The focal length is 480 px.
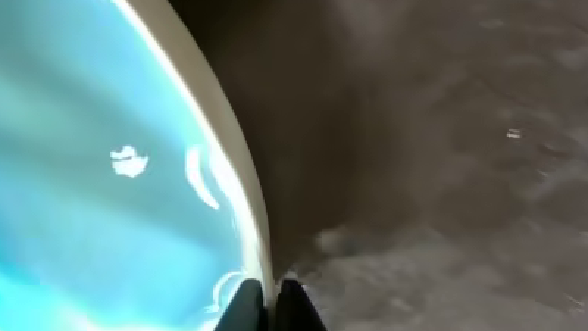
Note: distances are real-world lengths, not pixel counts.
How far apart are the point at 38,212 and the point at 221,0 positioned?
0.240ft

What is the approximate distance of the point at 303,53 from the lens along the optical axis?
0.079 meters

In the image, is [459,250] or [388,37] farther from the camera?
[459,250]

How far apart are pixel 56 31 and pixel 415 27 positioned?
0.204ft

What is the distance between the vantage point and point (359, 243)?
10.0 centimetres

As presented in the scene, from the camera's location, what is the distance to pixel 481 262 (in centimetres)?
9.4

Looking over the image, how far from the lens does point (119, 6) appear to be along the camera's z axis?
0.245ft

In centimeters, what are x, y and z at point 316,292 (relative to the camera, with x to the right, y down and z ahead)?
(0.5, 2.9, 11.2)

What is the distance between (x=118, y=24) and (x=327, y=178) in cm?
4.7

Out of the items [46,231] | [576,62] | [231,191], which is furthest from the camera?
[46,231]

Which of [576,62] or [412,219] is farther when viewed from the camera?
[412,219]

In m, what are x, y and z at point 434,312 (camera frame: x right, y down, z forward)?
(0.030, 0.031, 0.105)

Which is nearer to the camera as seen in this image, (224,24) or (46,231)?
(224,24)

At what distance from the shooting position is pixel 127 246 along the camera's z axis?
0.111 metres

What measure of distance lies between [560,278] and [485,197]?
22 mm

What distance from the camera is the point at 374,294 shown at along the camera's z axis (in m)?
0.107

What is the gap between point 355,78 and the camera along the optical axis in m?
0.079

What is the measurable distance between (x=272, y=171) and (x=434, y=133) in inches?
1.26

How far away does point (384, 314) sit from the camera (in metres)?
0.110

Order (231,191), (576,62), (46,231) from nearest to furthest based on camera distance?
(576,62) < (231,191) < (46,231)

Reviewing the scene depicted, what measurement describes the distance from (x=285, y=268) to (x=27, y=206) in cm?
6.5

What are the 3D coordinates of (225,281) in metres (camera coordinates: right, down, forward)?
(-0.015, 0.026, 0.108)

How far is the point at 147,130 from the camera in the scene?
0.293 ft
